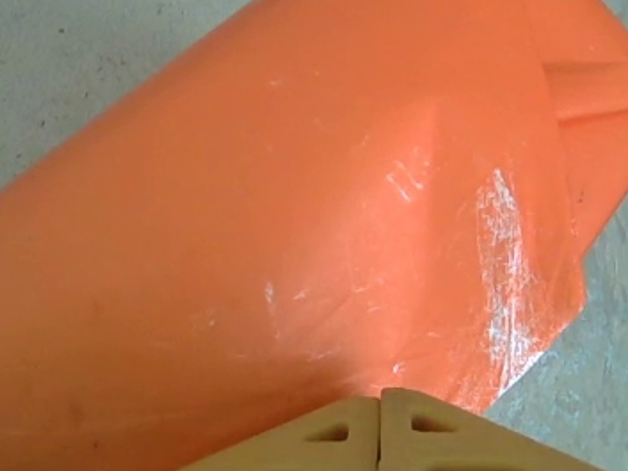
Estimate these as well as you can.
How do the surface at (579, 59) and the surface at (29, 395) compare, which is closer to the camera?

the surface at (29, 395)

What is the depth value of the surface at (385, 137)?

9.6cm

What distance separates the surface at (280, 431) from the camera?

8.2cm

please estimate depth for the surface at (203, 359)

8.7cm

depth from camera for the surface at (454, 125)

10.0cm

